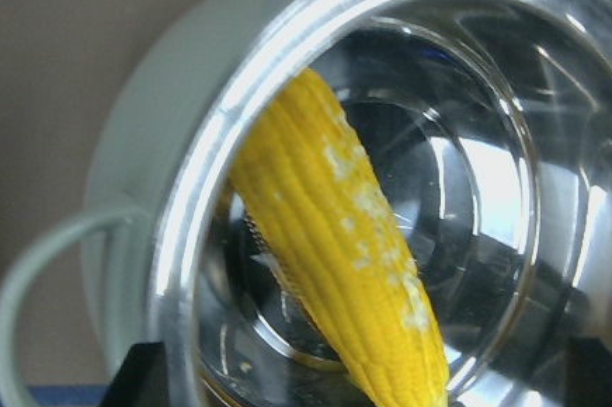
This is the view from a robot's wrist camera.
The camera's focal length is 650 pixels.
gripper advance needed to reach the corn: 0.096 m
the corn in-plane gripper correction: 0.015 m left; 0.023 m up
